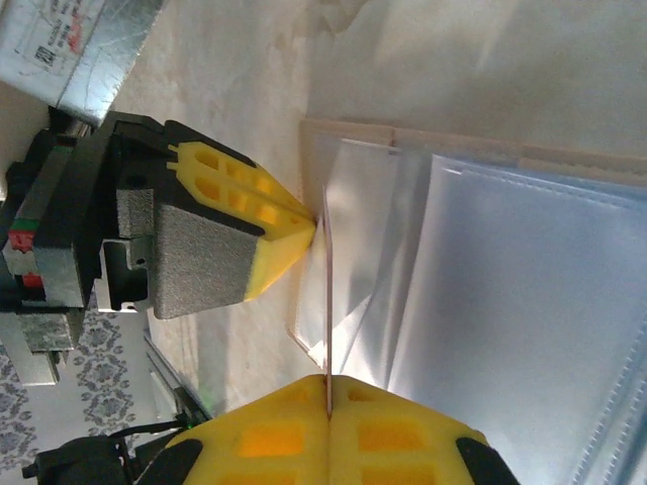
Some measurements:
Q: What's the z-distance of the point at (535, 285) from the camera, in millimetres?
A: 92 mm.
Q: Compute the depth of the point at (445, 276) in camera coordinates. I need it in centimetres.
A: Close to 11.3 cm.
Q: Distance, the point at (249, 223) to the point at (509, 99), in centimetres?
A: Around 8.7 cm.
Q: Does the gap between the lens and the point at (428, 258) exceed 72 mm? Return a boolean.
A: true
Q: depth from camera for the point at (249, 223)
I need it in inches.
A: It's 5.4 in away.
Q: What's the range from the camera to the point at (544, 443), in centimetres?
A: About 9.6 cm from the camera.
